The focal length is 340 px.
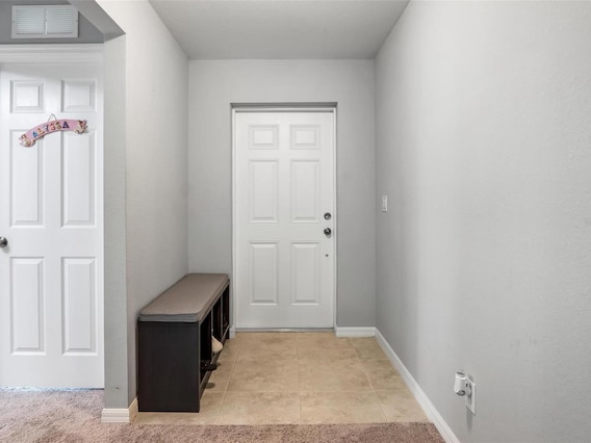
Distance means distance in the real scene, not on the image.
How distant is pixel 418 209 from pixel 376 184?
1046 mm

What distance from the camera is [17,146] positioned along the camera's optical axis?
6.99 feet

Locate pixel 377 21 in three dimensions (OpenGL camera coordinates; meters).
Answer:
(0.58, 1.43, -2.46)

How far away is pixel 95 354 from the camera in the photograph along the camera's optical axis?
7.09ft

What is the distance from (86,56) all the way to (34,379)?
2075 millimetres

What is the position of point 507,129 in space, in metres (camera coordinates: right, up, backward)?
(0.74, 0.32, -1.22)

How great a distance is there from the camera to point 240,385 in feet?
7.32

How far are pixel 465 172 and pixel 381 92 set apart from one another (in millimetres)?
1607

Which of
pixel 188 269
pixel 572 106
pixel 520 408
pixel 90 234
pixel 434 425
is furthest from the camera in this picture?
pixel 188 269

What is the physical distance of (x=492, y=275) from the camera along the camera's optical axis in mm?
1314

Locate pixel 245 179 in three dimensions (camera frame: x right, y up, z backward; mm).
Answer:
(-476, 396, -3215)

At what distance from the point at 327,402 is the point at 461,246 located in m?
1.20

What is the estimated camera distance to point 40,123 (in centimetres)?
213

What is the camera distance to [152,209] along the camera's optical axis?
2.19 metres

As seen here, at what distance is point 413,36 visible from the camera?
213 cm

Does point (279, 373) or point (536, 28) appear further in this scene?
point (279, 373)

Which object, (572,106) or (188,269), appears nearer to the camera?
(572,106)

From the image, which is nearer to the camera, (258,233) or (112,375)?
(112,375)

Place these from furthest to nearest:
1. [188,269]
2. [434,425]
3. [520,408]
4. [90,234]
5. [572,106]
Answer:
[188,269] → [90,234] → [434,425] → [520,408] → [572,106]

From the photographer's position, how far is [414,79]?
6.94ft

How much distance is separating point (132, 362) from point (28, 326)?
864 mm

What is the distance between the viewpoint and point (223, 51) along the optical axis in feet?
9.52

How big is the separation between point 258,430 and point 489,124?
1.78 m
